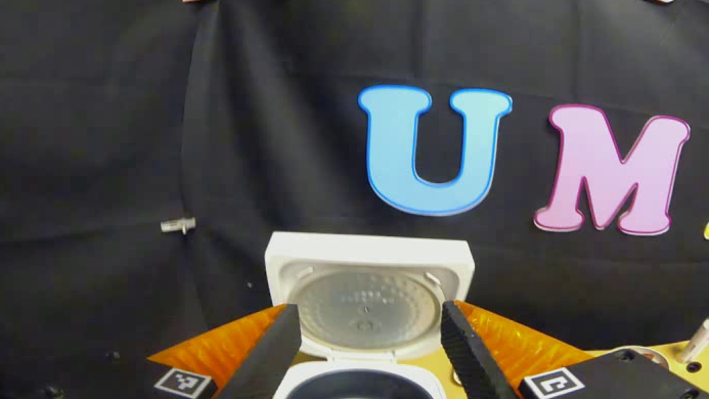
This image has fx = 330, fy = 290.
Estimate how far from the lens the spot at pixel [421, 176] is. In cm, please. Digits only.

69.4

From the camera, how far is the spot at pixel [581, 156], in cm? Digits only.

55.3

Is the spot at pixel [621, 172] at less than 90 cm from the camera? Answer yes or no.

yes

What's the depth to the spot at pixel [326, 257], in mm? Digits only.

345

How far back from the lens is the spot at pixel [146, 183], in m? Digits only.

0.727

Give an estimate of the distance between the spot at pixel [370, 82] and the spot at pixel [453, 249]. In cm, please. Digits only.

50.5

